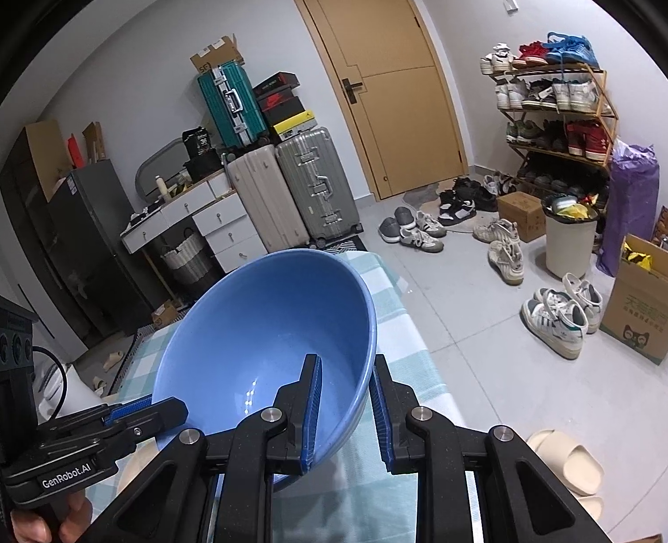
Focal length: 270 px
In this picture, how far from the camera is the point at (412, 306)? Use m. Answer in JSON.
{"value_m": 1.18}
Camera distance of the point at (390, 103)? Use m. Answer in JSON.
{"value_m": 2.12}
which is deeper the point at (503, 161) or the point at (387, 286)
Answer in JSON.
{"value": "point at (503, 161)"}
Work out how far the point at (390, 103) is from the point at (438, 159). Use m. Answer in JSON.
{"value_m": 0.74}
